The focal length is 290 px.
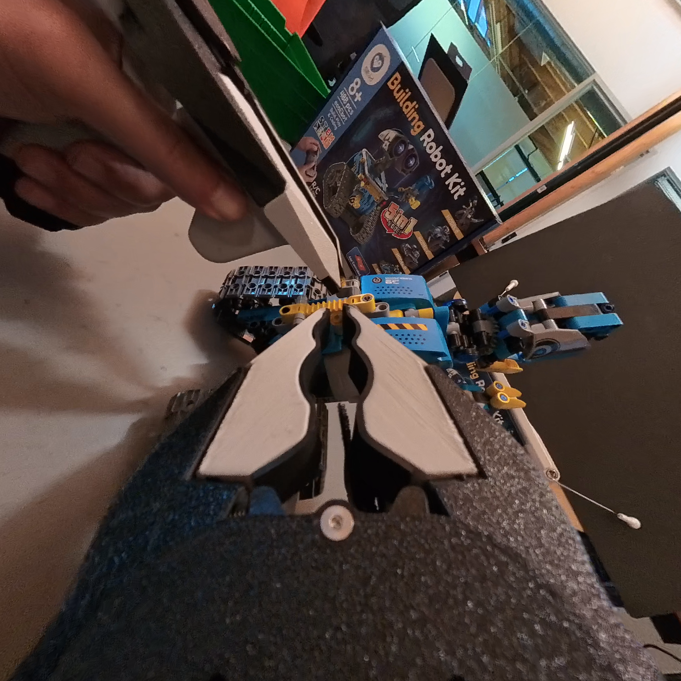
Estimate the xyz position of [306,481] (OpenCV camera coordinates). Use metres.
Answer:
(-0.009, 0.038, 0.076)

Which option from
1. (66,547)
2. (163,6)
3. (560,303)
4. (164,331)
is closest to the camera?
(163,6)

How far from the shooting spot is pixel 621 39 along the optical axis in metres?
2.648

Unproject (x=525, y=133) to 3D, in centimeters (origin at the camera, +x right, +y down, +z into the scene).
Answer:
(201.5, -225.5, 311.3)

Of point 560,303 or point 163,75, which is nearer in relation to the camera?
point 163,75

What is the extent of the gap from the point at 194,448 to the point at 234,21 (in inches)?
19.85

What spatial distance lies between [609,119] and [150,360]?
448.9 cm

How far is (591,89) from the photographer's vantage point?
2.889m

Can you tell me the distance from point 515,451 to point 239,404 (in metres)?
0.072

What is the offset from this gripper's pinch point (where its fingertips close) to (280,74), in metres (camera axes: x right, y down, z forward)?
(-0.088, -0.380, 0.272)

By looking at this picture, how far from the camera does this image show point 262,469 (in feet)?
0.211

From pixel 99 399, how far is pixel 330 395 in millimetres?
127

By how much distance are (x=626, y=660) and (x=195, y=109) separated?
0.156 meters

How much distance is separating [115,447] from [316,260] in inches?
5.75

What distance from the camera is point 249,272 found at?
0.219m

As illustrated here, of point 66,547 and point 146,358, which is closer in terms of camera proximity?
point 66,547

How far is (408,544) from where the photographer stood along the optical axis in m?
0.049

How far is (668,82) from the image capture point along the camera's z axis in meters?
2.497

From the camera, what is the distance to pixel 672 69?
97.55 inches

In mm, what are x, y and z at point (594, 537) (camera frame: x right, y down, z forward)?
(279, 217, 314)

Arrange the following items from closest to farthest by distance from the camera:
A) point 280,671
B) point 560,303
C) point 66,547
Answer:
point 280,671, point 66,547, point 560,303

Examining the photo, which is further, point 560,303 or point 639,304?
point 639,304

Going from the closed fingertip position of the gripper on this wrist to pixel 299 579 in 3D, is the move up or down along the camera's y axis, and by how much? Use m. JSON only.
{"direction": "down", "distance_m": 0.052}

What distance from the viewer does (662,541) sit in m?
0.299

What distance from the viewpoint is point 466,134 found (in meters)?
3.505

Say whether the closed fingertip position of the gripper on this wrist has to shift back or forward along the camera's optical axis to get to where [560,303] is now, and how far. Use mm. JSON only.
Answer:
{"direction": "forward", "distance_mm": 28}

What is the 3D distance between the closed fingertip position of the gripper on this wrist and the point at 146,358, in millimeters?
131
